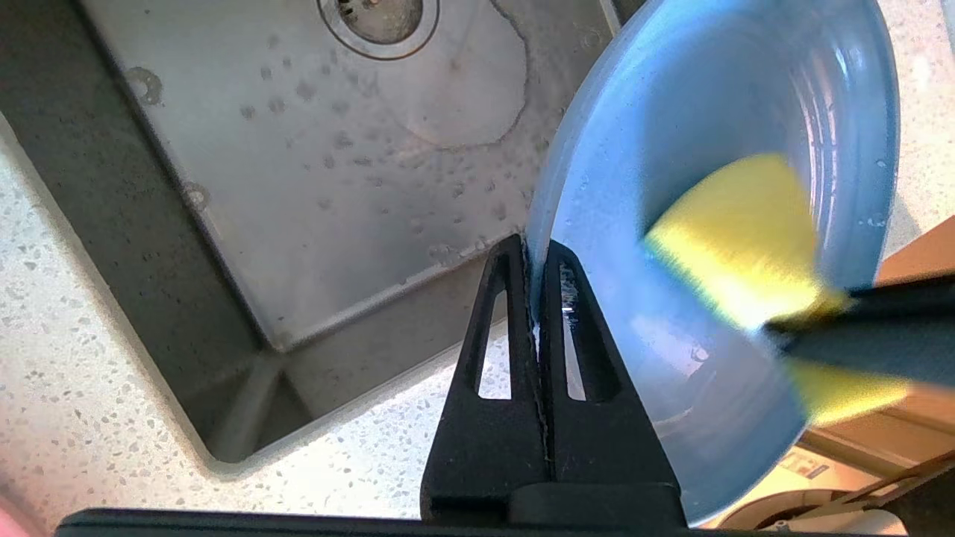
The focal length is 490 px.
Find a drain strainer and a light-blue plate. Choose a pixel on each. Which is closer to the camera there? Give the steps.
Drain strainer: at (383, 28), depth ≈ 47.3 cm
Light-blue plate: at (674, 112), depth ≈ 17.4 cm
Comparison: 17.4 < 47.3
Closer: light-blue plate
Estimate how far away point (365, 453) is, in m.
0.280
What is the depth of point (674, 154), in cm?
18.3
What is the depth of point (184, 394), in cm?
26.6
